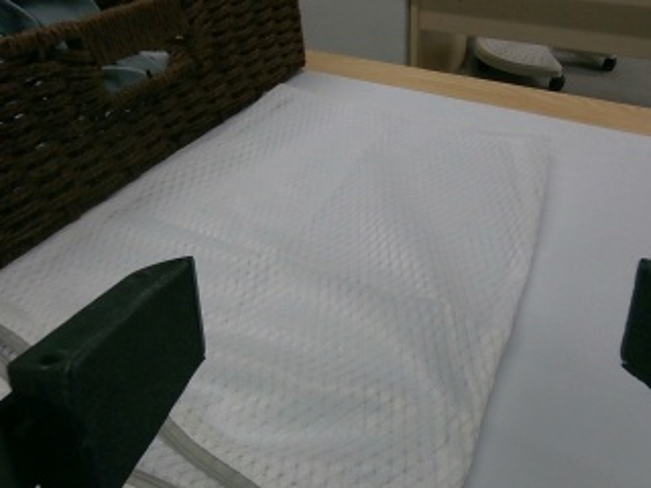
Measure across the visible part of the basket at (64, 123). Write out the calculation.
Real span ≈ 11.0 cm
Edge pixels: (41, 30), (137, 176)
Apparent span = sqrt((137 - 41)^2 + (176 - 30)^2) = 175 px
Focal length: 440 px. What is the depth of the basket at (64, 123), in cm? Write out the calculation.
Distance = focal length * real span / apparent span = 440 * 11.0 / 175 = 27.7 cm
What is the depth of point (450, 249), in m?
0.271
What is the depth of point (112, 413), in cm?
6.4
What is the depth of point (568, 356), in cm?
21.5
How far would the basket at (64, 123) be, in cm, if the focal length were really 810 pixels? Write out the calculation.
Distance = focal length * real span / apparent span = 810 * 11.0 / 175 = 50.9 cm
